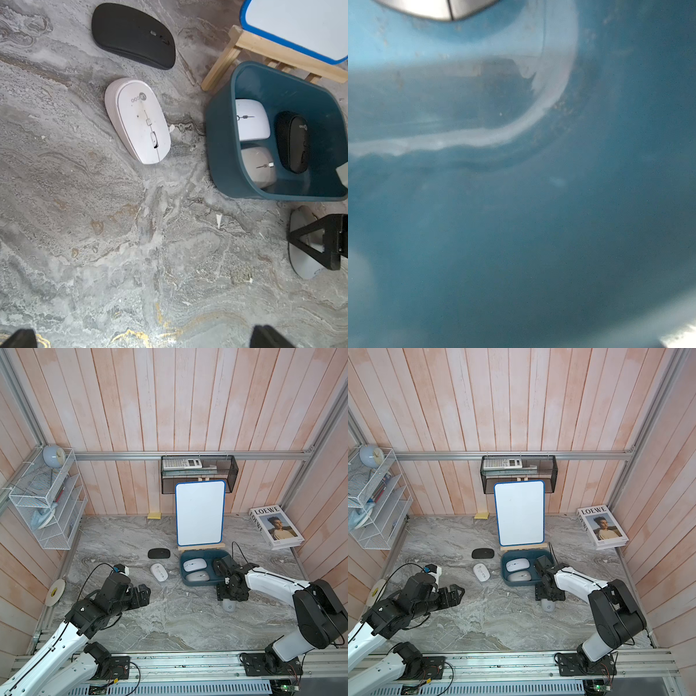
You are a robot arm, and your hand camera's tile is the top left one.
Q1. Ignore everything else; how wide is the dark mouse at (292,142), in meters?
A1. It's about 0.052 m across.

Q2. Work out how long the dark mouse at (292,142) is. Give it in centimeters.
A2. 9.2 cm, roughly.

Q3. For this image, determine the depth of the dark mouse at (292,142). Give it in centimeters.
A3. It's 37.2 cm away.

